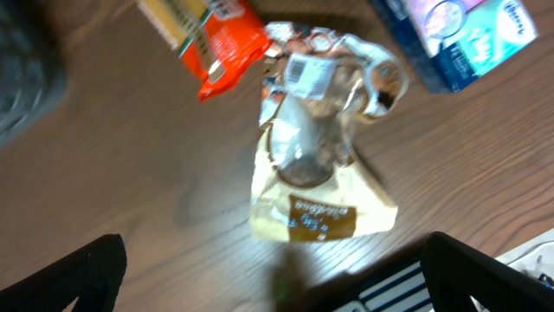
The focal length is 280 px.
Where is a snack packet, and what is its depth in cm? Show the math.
Position in the image: (335, 81)
Edges: (321, 240), (337, 32)
Apparent size = √((337 - 321)² + (240 - 32)²) = 209 px
Physical size ≈ 20.2 cm
Distance from the camera = focal length × physical size / apparent size = 280 × 20.2 / 209 = 27.1 cm
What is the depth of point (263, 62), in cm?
28.3
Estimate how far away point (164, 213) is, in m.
0.321
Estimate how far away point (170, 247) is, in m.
0.330
